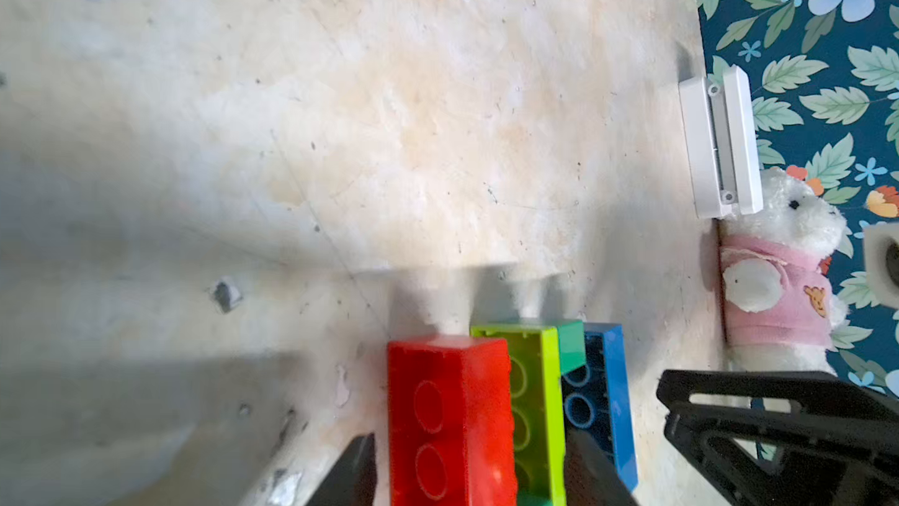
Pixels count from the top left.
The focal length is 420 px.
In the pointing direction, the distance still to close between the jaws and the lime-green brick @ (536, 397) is 3.5 cm.
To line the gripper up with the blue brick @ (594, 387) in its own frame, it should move 4.7 cm right and 4.3 cm down.
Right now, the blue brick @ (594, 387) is 8.5 cm from the gripper tips.
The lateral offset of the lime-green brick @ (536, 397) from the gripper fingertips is 2.0 cm right.
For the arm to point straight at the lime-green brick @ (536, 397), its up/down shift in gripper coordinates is 2.3 cm down.
